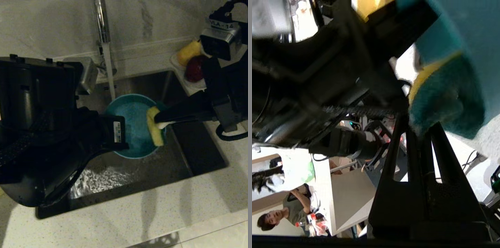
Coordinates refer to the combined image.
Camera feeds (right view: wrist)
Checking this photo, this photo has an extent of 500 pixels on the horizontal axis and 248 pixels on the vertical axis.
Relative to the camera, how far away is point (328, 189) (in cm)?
151.3

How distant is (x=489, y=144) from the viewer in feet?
1.096

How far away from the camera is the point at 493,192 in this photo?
104.7 cm

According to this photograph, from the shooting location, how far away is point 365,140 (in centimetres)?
62.5

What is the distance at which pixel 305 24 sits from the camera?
37.76 inches
